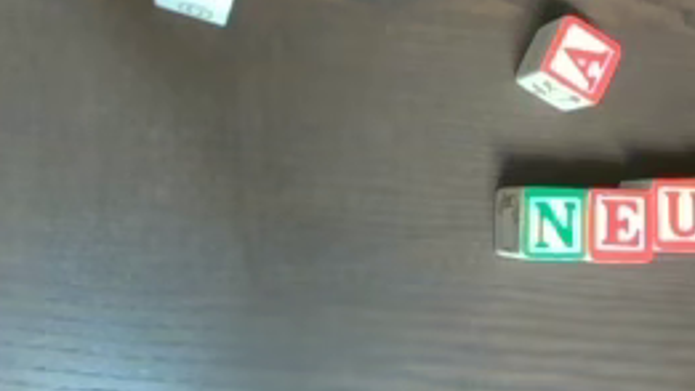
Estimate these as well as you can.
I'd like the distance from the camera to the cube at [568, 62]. 368 millimeters
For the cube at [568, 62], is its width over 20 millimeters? Yep
